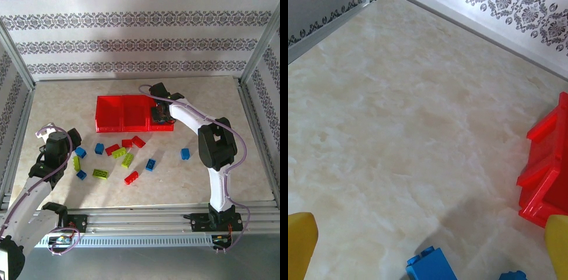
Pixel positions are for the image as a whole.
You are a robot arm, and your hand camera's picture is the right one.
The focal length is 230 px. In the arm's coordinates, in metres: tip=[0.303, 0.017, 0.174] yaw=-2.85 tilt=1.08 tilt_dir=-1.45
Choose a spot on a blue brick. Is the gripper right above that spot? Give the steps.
Blue brick: at (431, 265)
Spot straight below the gripper: (380, 266)
Offset right in the picture ≈ 0.042 m
Offset up in the picture ≈ -0.001 m
Picture right, in the arm's axes = (cos(yaw), sin(yaw)) = (cos(-2.85), sin(-2.85)) = (-0.958, -0.287)
Picture up, in the arm's axes = (-sin(yaw), cos(yaw)) = (0.287, -0.958)
Move = offset right × picture right + offset up × picture up = 0.042 × (-0.958, -0.287) + (-0.001) × (0.287, -0.958) = (-0.041, -0.011) m
Target = tip + move = (0.303, 0.017) + (-0.041, -0.011) = (0.262, 0.006) m
Length of the move = √((-0.041)² + (-0.011)²) = 0.042 m
Lined up (within 0.02 m)? 0.042 ≥ 0.02, so no
